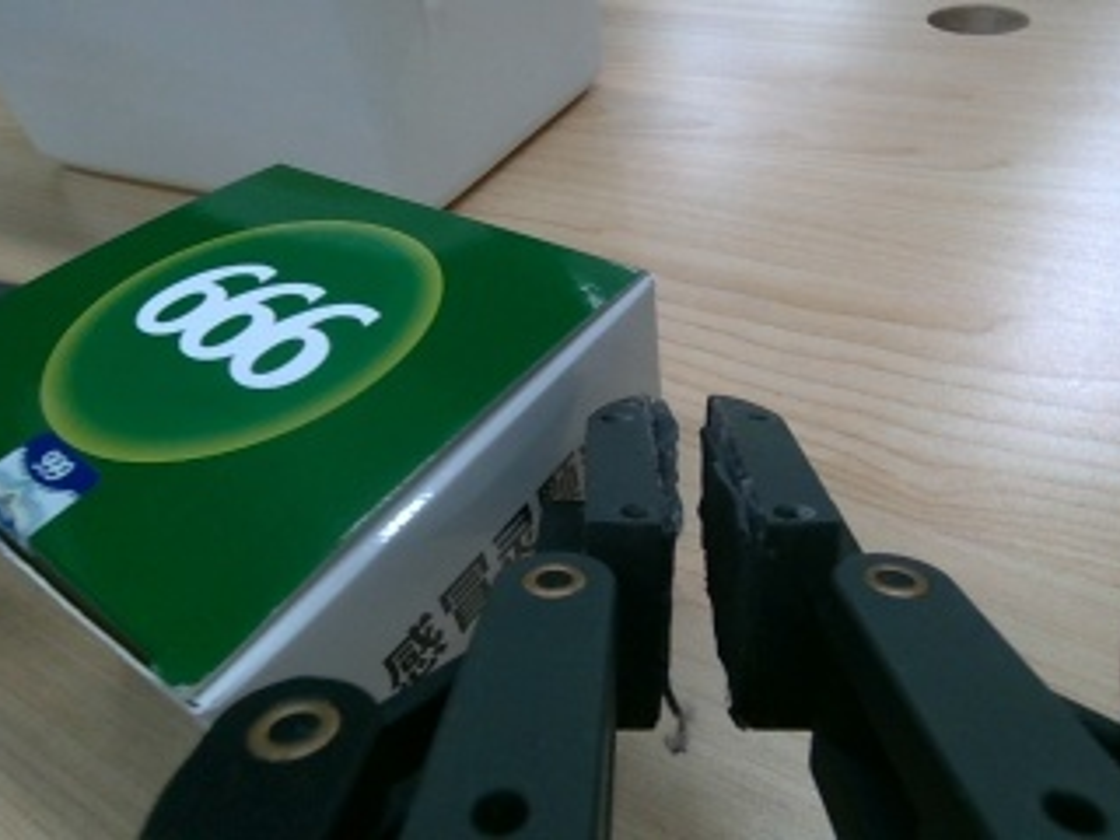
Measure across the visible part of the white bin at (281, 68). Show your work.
Physical size ≈ 23.6 cm
Edge pixels: (8, 103), (568, 103)
Size in the image = 568 − 8 = 560 px
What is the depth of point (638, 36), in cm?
41.3
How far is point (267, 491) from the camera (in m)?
0.091
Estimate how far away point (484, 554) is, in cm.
8.9
